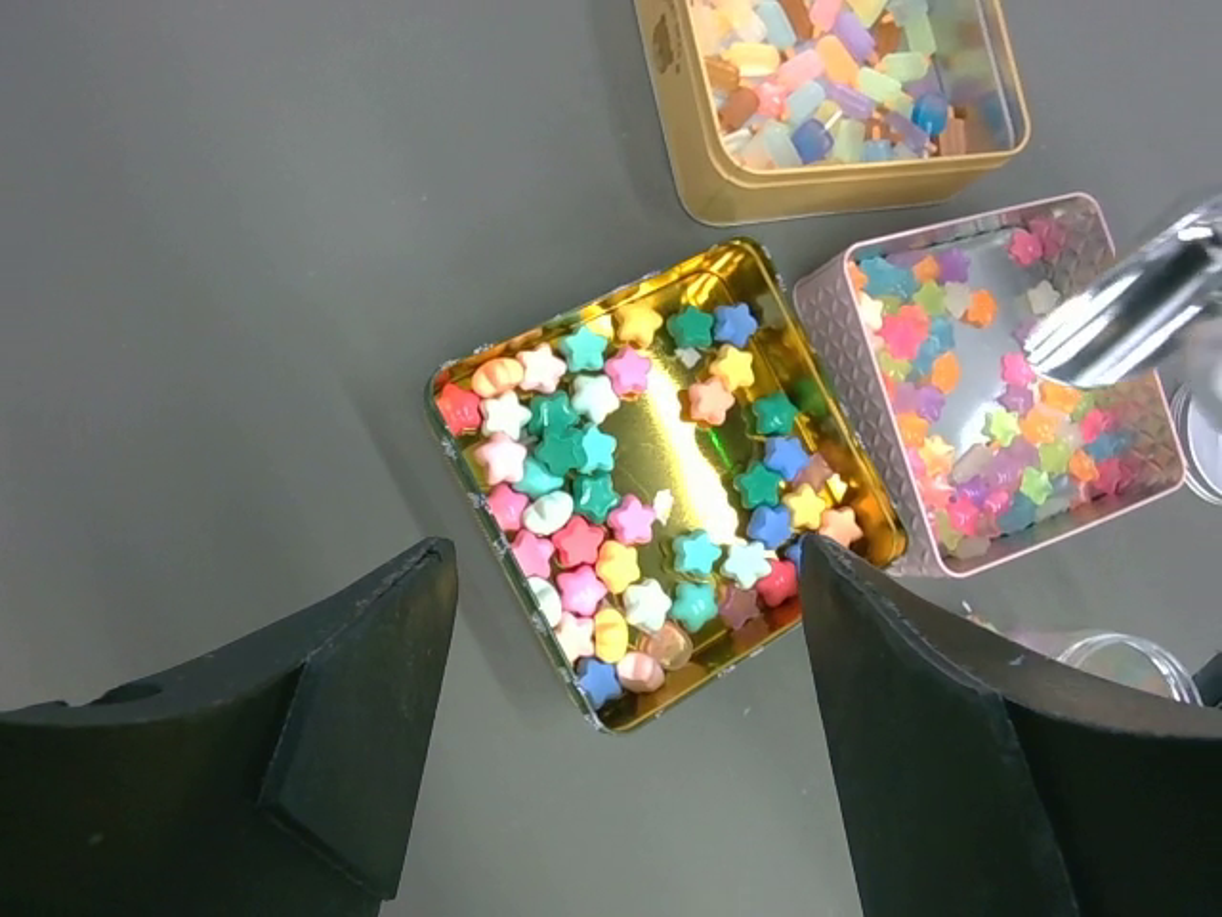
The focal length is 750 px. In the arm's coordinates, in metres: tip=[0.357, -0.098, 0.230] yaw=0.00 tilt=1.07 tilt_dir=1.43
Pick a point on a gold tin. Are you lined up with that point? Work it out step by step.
Gold tin: pixel (722, 191)
Spot straight below the gripper: (526, 576)
Error right in the image ≈ 0.091 m
Error up in the image ≈ 0.186 m
Image right, in the arm's axes = (cos(yaw), sin(yaw)) = (cos(0.00), sin(0.00)) = (1.000, 0.000)
Image up, in the arm's axes = (-sin(yaw), cos(yaw)) = (0.000, 1.000)
Move = error right × image right + error up × image up = 0.091 × (1.000, 0.000) + 0.186 × (0.000, 1.000) = (0.091, 0.186) m
New position = tip + move = (0.357, -0.098) + (0.091, 0.186) = (0.448, 0.088) m
Distance to move = √(0.091² + 0.186²) = 0.207 m
Lined up (within 0.02 m)? 0.207 ≥ 0.02, so no
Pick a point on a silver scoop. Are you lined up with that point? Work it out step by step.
Silver scoop: pixel (1110, 333)
Spot straight below the gripper: (526, 576)
Error right in the image ≈ 0.256 m
Error up in the image ≈ 0.108 m
Image right, in the arm's axes = (cos(yaw), sin(yaw)) = (cos(0.00), sin(0.00)) = (1.000, 0.000)
Image up, in the arm's axes = (-sin(yaw), cos(yaw)) = (0.000, 1.000)
Move = error right × image right + error up × image up = 0.256 × (1.000, 0.000) + 0.108 × (0.000, 1.000) = (0.256, 0.108) m
New position = tip + move = (0.357, -0.098) + (0.256, 0.108) = (0.613, 0.010) m
Distance to move = √(0.256² + 0.108²) = 0.278 m
Lined up (within 0.02 m)? 0.278 ≥ 0.02, so no
